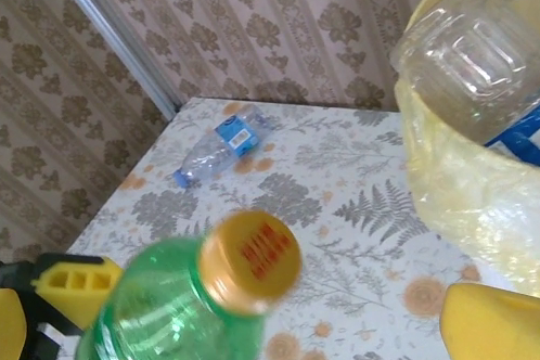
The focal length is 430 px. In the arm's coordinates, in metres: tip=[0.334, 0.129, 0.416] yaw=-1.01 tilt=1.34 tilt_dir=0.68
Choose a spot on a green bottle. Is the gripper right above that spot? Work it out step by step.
Green bottle: pixel (175, 335)
Spot straight below the gripper: below the picture
Offset right in the picture ~ -0.039 m
Offset up in the picture ~ 0.019 m
Picture right, in the arm's axes = (cos(yaw), sin(yaw)) = (cos(-1.01), sin(-1.01)) = (0.532, -0.847)
Picture up, in the arm's axes = (-sin(yaw), cos(yaw)) = (0.847, 0.532)
Move = offset right * picture right + offset up * picture up = -0.039 * (0.532, -0.847) + 0.019 * (0.847, 0.532) = (-0.005, 0.043) m
Goal = tip + move = (0.334, 0.129) + (-0.005, 0.043) = (0.329, 0.172) m
Length of the move = sqrt((-0.005)**2 + 0.043**2) = 0.043 m
Lined up (within 0.02 m)? 0.043 >= 0.02, so no
